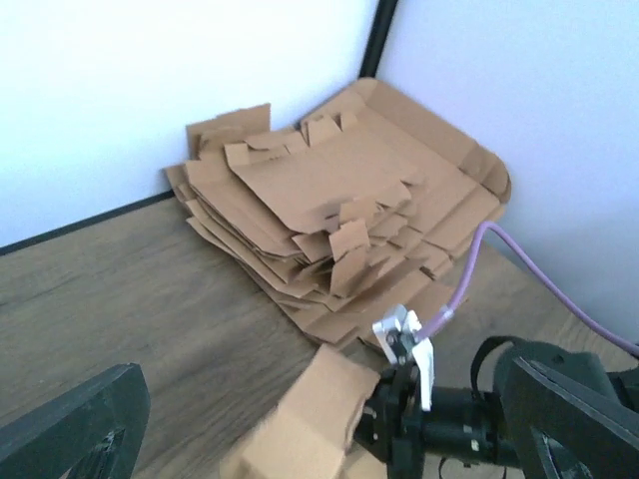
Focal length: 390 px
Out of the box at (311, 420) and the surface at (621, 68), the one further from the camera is the surface at (621, 68).
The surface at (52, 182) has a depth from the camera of 56.0 centimetres.
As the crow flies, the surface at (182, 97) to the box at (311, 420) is 54.1 centimetres.
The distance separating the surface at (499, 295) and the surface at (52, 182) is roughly 73.0 centimetres.
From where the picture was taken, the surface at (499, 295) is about 67.5 centimetres away.
